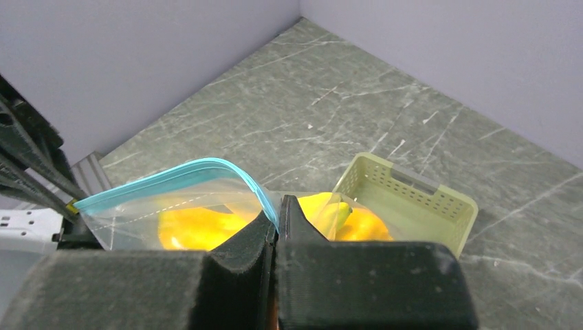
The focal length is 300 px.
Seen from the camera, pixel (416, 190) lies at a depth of 0.517 meters.
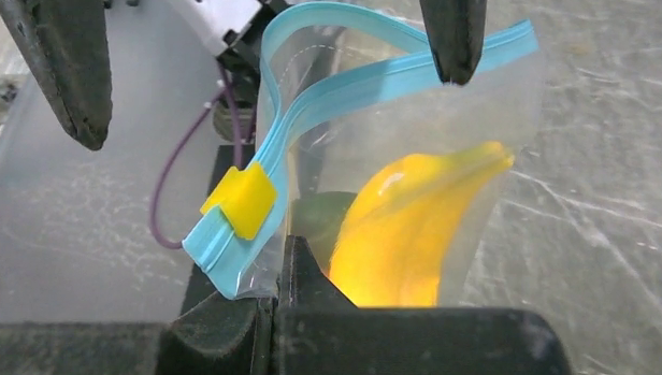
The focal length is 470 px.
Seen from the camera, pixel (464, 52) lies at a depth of 0.092 meters.
